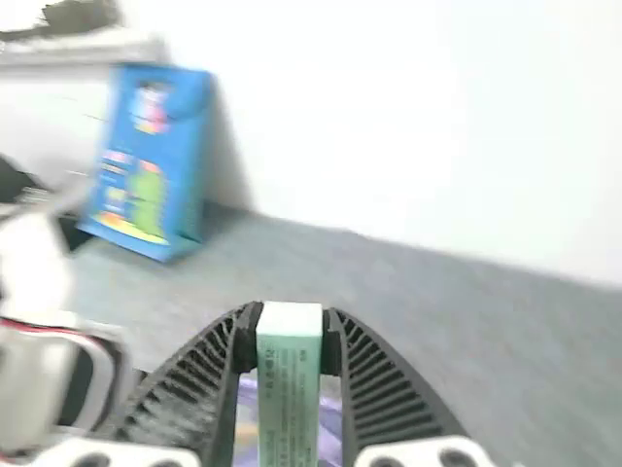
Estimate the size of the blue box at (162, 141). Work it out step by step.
Physical size ≈ 27.6 cm
Edges: (135, 251), (180, 68)
Apparent size = √((180 - 135)² + (251 - 68)²) = 188 px
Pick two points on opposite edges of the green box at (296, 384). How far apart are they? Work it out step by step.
Physical size ≈ 1.7 cm
Edges: (258, 384), (319, 384)
Apparent size = 319 - 258 = 61 px
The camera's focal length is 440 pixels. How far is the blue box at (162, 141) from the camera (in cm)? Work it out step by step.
Distance from the camera = focal length × physical size / apparent size = 440 × 27.6 / 188 = 64.6 cm
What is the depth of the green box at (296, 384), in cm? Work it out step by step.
Distance from the camera = focal length × physical size / apparent size = 440 × 1.7 / 61 = 12.3 cm
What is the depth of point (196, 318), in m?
0.52
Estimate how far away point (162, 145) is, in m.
0.64
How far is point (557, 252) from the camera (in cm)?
49.5
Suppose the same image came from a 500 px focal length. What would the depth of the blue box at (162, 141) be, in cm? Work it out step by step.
Distance from the camera = focal length × physical size / apparent size = 500 × 27.6 / 188 = 73.4 cm
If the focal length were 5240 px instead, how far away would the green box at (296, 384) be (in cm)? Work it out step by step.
Distance from the camera = focal length × physical size / apparent size = 5240 × 1.7 / 61 = 146.0 cm
